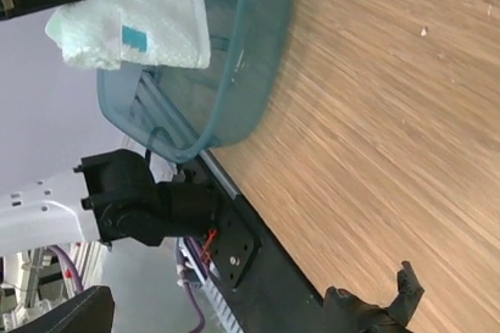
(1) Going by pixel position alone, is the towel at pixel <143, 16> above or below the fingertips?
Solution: above
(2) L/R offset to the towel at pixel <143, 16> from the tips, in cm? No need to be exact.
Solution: left: 7
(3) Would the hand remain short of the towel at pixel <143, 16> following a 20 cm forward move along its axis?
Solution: yes
